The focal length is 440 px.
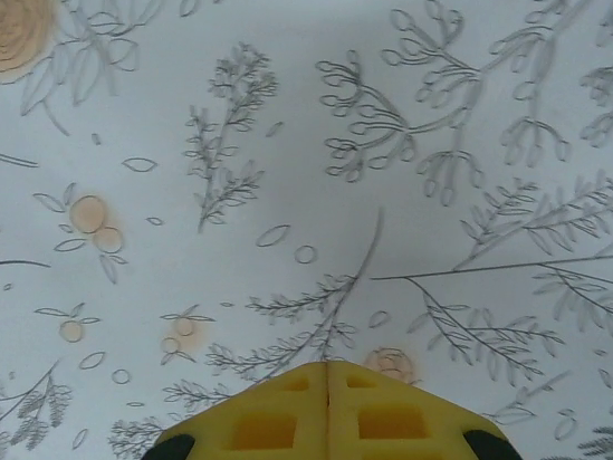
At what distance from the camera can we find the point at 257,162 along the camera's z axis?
0.127 m

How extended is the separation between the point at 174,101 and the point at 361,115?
0.054 m

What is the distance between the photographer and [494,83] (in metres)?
0.113

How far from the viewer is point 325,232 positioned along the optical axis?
0.130 m

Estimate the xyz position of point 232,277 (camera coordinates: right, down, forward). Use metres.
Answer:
(-0.023, 0.015, 0.138)

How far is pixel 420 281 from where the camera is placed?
0.428 ft

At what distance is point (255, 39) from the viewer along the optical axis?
118 mm

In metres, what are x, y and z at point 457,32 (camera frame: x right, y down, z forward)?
(0.040, -0.052, 0.111)

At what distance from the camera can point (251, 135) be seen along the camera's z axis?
12.5cm

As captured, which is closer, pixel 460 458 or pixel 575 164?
pixel 460 458

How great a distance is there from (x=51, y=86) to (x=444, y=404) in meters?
0.134

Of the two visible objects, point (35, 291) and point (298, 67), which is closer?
point (298, 67)

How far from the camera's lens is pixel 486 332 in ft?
0.433

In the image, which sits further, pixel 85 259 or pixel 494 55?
pixel 85 259

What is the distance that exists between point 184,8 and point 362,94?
5.4 centimetres

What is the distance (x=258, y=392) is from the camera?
0.078 m

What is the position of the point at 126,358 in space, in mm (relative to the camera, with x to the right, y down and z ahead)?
(-61, 44, 150)

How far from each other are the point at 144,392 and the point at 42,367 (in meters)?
0.037

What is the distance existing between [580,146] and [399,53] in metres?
0.056

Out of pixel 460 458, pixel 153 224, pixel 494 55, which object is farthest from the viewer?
pixel 153 224

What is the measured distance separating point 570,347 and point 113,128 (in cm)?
15.3

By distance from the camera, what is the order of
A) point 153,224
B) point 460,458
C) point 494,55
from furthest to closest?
point 153,224
point 494,55
point 460,458

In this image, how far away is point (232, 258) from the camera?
13.6 cm
